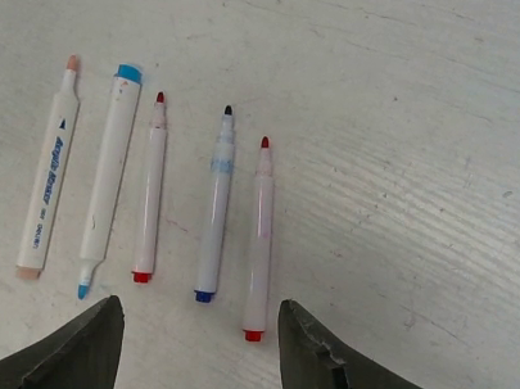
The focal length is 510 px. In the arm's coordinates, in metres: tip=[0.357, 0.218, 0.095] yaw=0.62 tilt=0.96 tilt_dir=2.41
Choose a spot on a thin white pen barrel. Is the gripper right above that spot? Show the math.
Thin white pen barrel: pixel (254, 319)
Where the gripper would land: (258, 301)
Gap right in the image: about -0.002 m
Gap up in the image: about -0.007 m
Image right, in the arm's axes = (cos(yaw), sin(yaw)) = (cos(0.62), sin(0.62)) = (0.814, 0.581)
Image up, in the arm's axes = (-sin(yaw), cos(yaw)) = (-0.581, 0.814)
Move = gap right * image right + gap up * image up = -0.002 * (0.814, 0.581) + (-0.007) * (-0.581, 0.814) = (0.002, -0.007) m
Goal = tip + move = (0.357, 0.218) + (0.002, -0.007) = (0.359, 0.211) m
Length of the move = sqrt(0.002^2 + (-0.007)^2) = 0.007 m
Lined up (within 0.02 m)? 0.007 < 0.02, so yes
